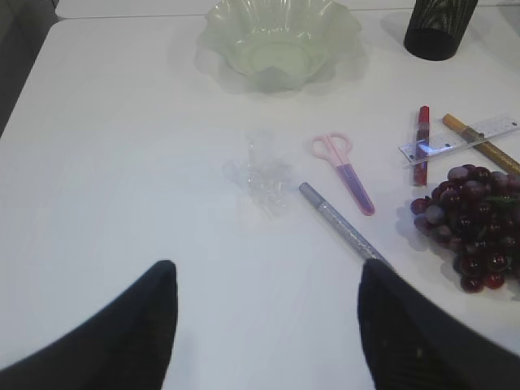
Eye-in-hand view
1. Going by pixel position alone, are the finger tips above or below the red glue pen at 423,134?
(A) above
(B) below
B
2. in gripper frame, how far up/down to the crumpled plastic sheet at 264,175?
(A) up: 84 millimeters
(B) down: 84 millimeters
B
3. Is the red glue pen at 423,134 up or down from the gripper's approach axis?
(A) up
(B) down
B
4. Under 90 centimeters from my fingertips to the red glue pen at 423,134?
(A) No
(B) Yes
B
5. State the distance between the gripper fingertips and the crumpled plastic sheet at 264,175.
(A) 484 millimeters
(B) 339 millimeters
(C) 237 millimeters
B
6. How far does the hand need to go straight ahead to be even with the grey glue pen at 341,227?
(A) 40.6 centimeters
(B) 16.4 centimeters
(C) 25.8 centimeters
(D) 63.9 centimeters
C
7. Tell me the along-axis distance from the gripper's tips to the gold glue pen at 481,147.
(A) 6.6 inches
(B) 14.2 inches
B
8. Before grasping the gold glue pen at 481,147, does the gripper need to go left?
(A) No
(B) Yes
A
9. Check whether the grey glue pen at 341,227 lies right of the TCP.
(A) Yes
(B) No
A
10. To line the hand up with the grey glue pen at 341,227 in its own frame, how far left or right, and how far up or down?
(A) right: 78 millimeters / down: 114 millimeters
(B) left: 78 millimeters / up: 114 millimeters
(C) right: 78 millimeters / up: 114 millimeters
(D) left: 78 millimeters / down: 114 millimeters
A
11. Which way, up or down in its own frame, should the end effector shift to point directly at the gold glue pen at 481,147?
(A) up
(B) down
B
